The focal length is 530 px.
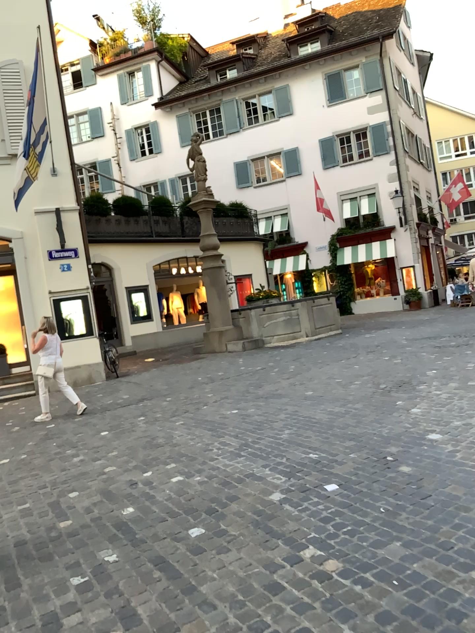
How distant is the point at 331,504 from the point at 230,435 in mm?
1838

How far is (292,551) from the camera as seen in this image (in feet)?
8.97

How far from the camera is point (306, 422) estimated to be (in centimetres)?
497

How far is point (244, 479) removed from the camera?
3.81m

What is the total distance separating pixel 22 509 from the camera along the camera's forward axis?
3850 mm

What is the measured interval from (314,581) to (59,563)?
4.76ft

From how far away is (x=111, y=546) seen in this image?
3064 mm

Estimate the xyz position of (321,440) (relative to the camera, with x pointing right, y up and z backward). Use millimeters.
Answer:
(718, -1100, -4434)

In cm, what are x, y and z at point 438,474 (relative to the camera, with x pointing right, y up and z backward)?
(132, -108, -344)

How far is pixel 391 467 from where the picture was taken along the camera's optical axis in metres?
3.67

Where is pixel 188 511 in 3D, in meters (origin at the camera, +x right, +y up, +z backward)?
(-0.31, -1.31, -3.40)

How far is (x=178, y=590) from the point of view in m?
2.52

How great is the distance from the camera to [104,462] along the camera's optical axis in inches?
186

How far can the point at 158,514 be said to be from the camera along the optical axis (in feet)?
11.2
